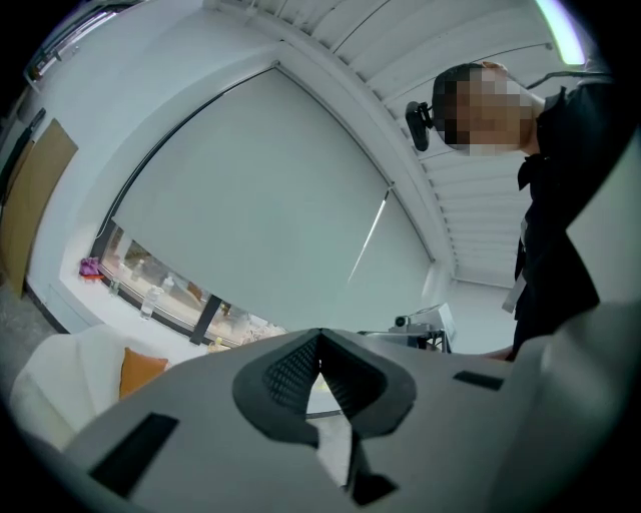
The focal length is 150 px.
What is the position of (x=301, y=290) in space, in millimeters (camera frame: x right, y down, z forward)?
(-141, 265, 1110)

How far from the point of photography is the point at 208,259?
0.791 m

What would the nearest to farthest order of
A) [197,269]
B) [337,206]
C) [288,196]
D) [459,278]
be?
[197,269] → [288,196] → [337,206] → [459,278]

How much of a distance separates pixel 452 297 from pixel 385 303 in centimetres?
220.7

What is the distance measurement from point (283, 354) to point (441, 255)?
9.863 ft

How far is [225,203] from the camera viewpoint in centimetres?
82.4

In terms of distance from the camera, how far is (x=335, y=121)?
46.67 inches

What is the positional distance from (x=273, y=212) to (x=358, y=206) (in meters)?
0.784

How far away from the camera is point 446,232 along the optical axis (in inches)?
77.88

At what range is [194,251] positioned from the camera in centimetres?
75.0

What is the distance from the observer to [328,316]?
4.076ft

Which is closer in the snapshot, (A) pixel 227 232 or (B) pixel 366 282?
(A) pixel 227 232

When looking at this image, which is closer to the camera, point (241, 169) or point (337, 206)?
point (241, 169)

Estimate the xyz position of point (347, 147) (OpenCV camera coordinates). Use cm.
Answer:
(25.1, -102.7, 126.7)

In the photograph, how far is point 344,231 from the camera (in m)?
1.284

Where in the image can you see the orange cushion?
(141, 372)

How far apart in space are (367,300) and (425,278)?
144.3 cm

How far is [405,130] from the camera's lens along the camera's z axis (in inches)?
48.78
